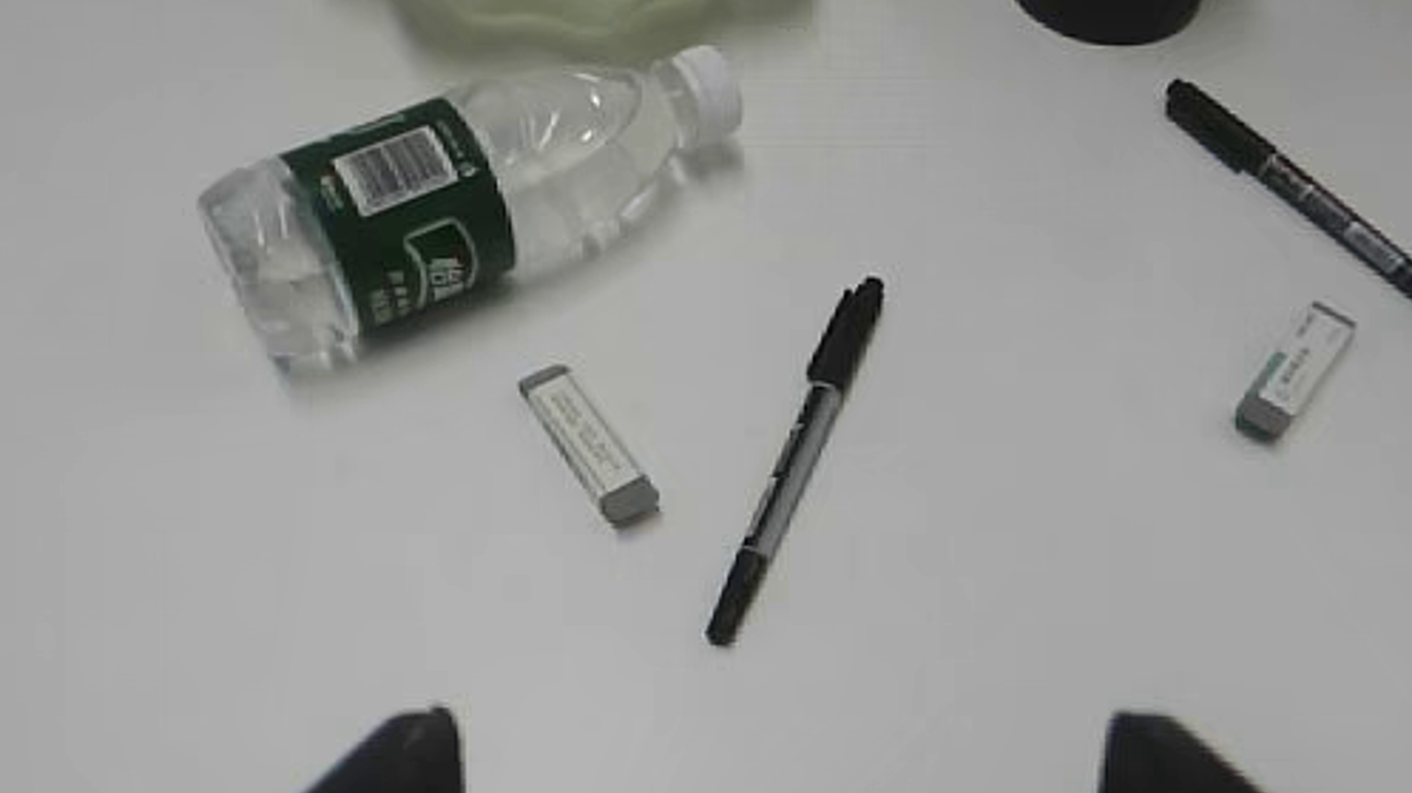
> If the picture were rotated 270 degrees clockwise, would the bottle seen at (342, 234) appear above or below the pen seen at (1194, 112)?
(A) below
(B) above
A
> If the eraser seen at (1316, 345) is the target, which direction of camera turn would worsen the aim, left or right?
(A) right
(B) left
B
> In image pixel coordinates, with x growing rightward, does the bottle seen at (342, 234) have a larger x value than the pen seen at (1194, 112)?
(A) no
(B) yes
A
> If you rotated this photo by 180 degrees, would the pen seen at (1194, 112) be the higher of the two, compared with the bottle seen at (342, 234)?
(A) no
(B) yes
A
> Which of the bottle seen at (342, 234) or the pen seen at (1194, 112) sits with a smaller gap to the image's lower border?
(A) the bottle
(B) the pen
A
